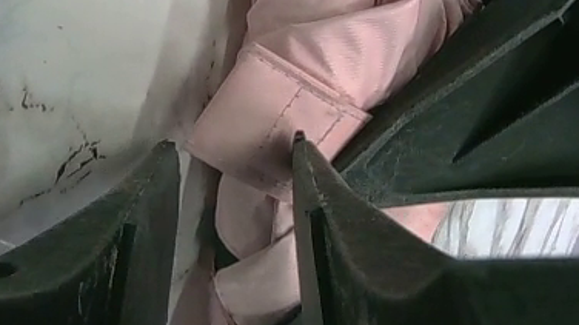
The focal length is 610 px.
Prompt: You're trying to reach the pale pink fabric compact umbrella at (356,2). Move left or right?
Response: right

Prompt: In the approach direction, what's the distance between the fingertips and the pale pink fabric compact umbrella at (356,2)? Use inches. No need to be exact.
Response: 1

